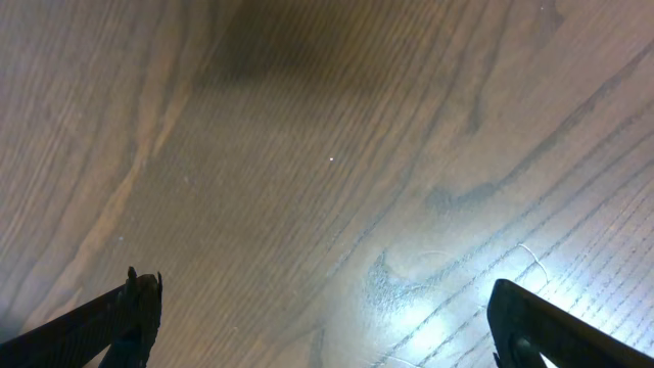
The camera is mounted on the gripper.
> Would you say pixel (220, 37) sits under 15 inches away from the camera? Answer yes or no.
Yes.
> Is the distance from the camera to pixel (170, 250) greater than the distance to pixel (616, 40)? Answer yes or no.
Yes.
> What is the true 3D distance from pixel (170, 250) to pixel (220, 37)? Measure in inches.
6.6
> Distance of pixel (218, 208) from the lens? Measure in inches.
9.9
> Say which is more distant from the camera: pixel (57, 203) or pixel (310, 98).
pixel (57, 203)
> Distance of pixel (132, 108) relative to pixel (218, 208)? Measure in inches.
4.0
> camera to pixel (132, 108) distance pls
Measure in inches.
10.0
